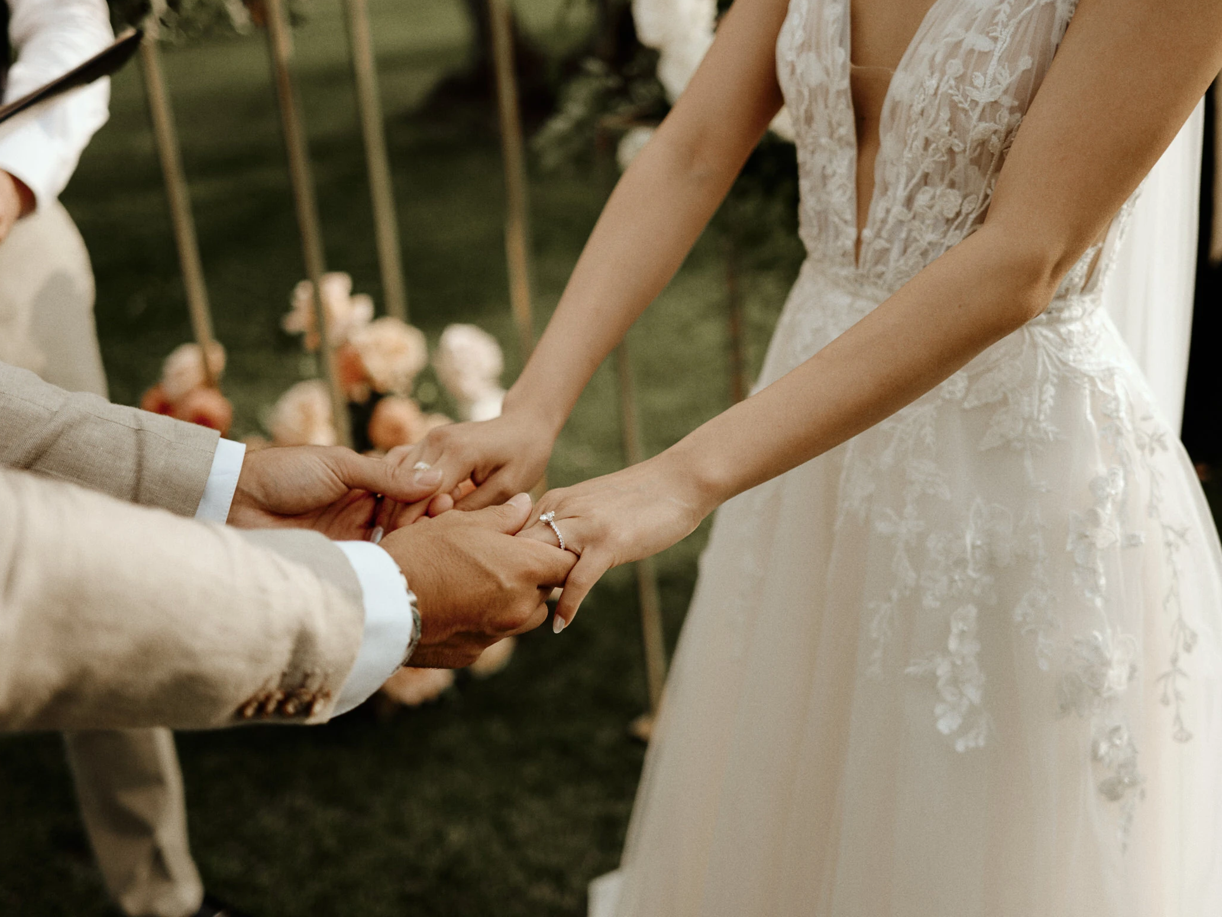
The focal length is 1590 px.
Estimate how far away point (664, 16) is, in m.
1.41
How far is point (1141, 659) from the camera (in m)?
0.98
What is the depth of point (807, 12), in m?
1.03
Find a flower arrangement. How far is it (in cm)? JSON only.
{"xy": [381, 373], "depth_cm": 179.7}
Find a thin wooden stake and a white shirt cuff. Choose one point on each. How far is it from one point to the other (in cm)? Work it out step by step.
Thin wooden stake: pixel (642, 567), depth ~ 158.8 cm
White shirt cuff: pixel (376, 623), depth ~ 85.3 cm
Difference across the image ~ 20.4 cm
Depth difference = 158.8 - 85.3 = 73.5 cm
Distance = sqrt(difference across the image**2 + depth difference**2) = sqrt(20.4**2 + 73.5**2) = 76.3 cm
